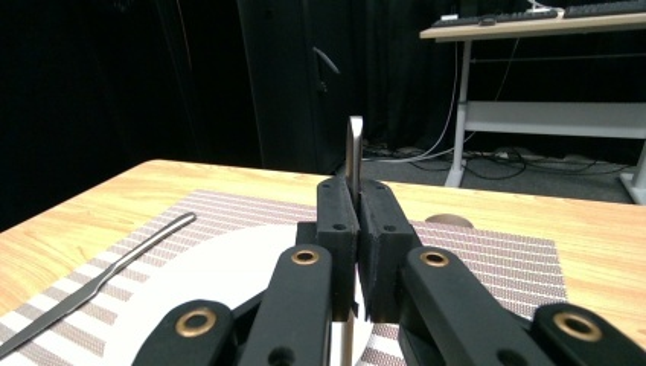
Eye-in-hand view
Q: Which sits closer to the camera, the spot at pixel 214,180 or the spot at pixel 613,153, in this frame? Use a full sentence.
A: Comparing how far the spot at pixel 214,180 and the spot at pixel 613,153 are from the camera, the nearer is the spot at pixel 214,180.
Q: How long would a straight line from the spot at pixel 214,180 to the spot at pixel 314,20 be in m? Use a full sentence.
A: The actual distance between the spot at pixel 214,180 and the spot at pixel 314,20 is close to 1.15 meters.
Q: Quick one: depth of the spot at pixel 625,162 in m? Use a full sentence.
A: The distance from the camera to the spot at pixel 625,162 is 1.59 meters.
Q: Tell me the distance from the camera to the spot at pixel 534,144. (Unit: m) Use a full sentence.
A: From the viewpoint of this photo, the spot at pixel 534,144 is 1.77 meters away.
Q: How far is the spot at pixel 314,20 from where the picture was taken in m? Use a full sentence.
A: From the viewpoint of this photo, the spot at pixel 314,20 is 1.42 meters away.
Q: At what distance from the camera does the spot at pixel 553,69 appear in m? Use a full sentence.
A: The depth of the spot at pixel 553,69 is 1.50 meters.
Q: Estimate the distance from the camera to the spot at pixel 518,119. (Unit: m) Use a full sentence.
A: The spot at pixel 518,119 sits 1.49 meters from the camera.
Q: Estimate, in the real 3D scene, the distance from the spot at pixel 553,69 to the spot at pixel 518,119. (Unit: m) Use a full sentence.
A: As the crow flies, the spot at pixel 553,69 to the spot at pixel 518,119 is 0.29 meters.
